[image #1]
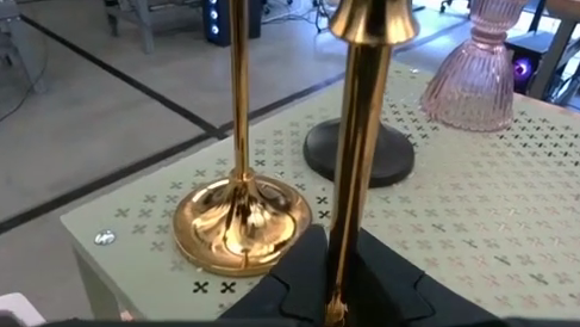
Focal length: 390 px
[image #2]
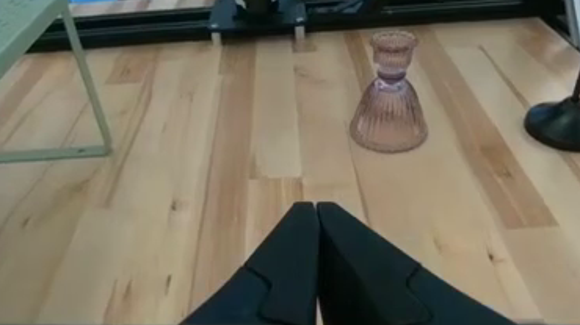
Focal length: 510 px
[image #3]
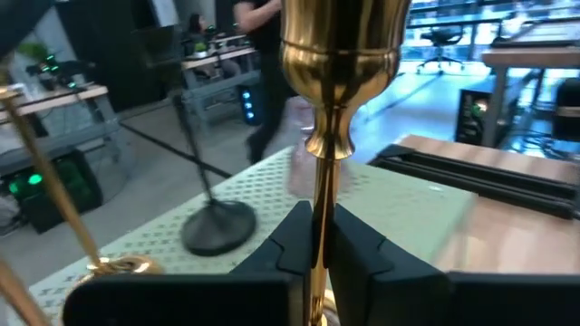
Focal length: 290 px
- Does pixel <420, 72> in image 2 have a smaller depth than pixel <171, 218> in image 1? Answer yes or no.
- no
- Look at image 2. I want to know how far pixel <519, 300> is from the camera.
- 32.5 centimeters
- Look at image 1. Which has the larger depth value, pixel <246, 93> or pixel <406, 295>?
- pixel <246, 93>
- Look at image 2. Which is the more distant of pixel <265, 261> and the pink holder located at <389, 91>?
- the pink holder located at <389, 91>
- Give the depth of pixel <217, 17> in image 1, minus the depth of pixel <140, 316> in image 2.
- 288.7 centimeters
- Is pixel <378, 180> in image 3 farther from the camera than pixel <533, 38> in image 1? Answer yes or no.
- no
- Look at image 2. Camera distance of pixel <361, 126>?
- 46.6 centimeters
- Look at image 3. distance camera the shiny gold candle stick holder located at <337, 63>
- 5.9 centimeters
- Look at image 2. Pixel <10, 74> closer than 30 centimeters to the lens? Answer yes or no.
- no
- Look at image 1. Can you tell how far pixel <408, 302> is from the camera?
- 6.3 centimeters
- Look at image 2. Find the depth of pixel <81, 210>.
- 41.3 centimeters
